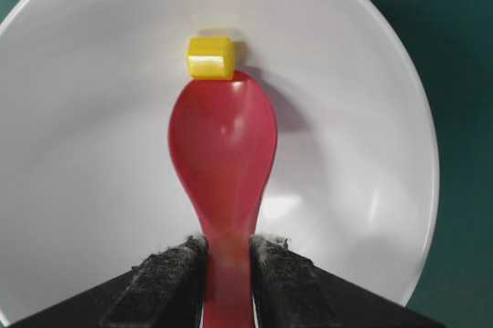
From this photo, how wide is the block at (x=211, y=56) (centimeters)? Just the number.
1.7
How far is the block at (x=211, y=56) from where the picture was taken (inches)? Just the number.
7.8
